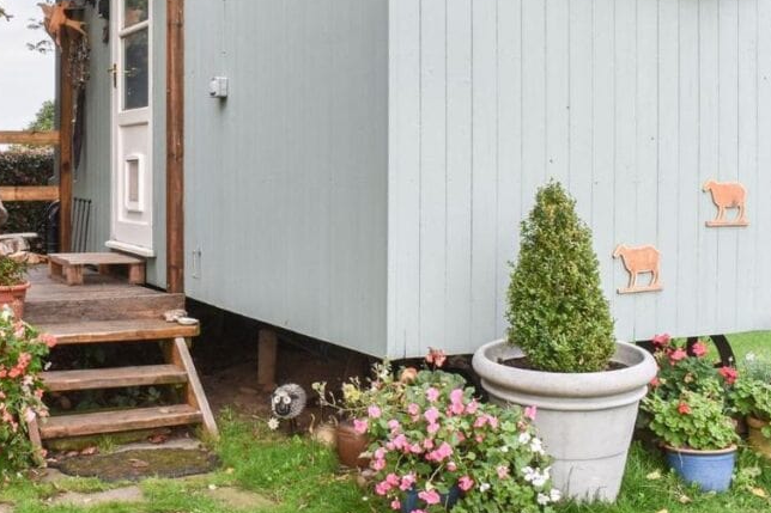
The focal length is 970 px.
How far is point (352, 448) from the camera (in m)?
4.387
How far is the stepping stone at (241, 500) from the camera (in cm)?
411.7
